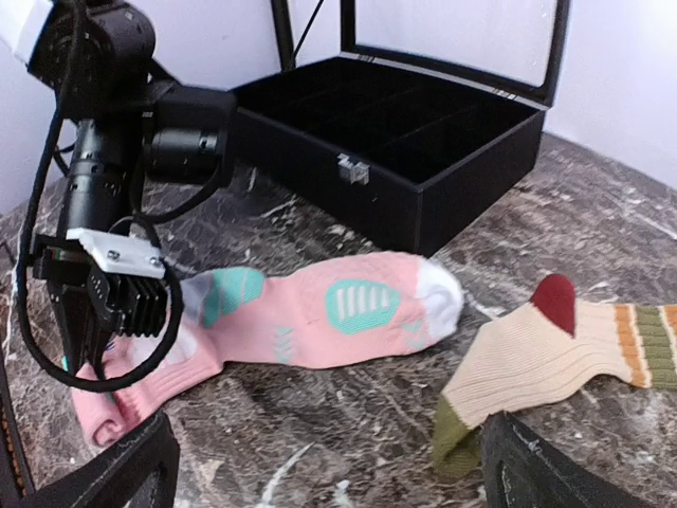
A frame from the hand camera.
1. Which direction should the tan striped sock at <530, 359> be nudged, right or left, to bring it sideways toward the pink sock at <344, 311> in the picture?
left
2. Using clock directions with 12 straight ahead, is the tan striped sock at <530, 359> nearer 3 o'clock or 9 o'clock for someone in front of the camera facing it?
9 o'clock
